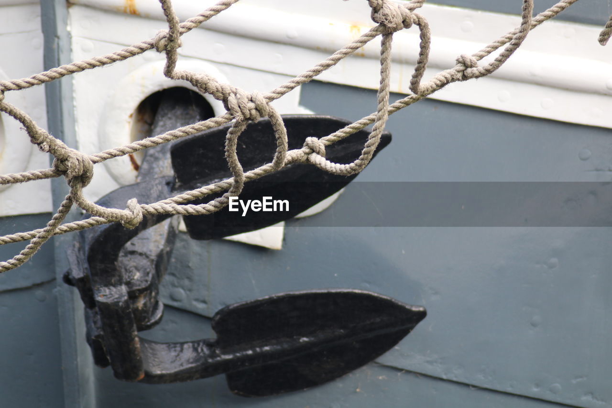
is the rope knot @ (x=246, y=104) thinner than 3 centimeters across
nope
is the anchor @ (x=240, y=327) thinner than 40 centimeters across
nope
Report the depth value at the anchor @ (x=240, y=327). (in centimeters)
Around 234 centimeters.
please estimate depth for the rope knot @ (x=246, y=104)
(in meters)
Looks like 1.67 meters.
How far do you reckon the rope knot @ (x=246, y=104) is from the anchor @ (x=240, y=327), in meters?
Straight line: 0.84 meters.
